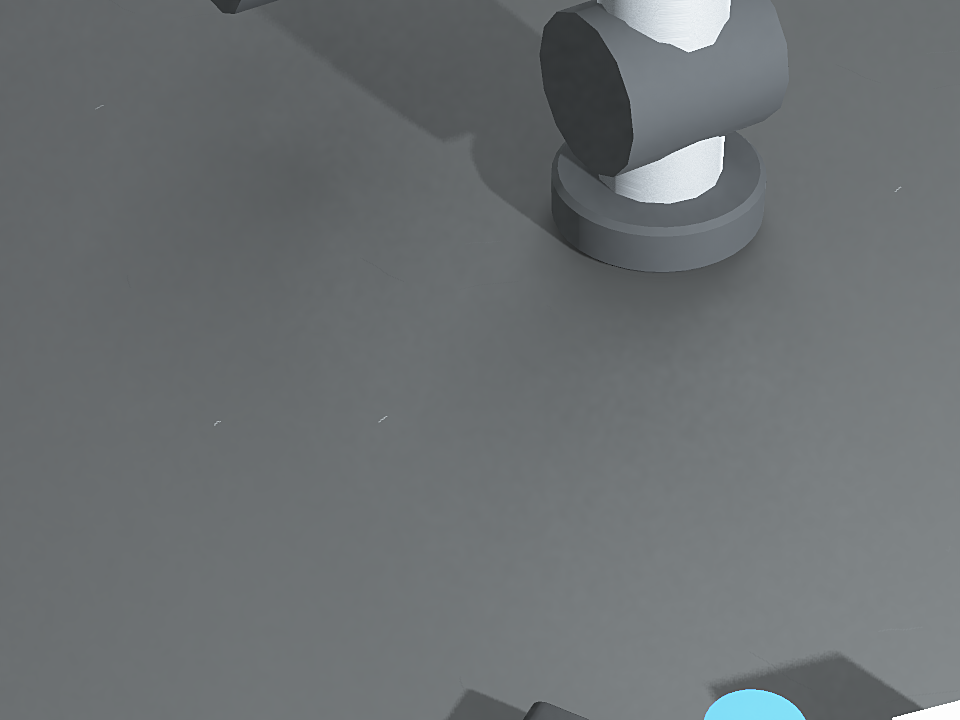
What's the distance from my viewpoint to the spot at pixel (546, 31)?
46.0 inches

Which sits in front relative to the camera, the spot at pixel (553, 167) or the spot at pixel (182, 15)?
the spot at pixel (553, 167)

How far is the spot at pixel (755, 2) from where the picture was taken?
45.1 inches

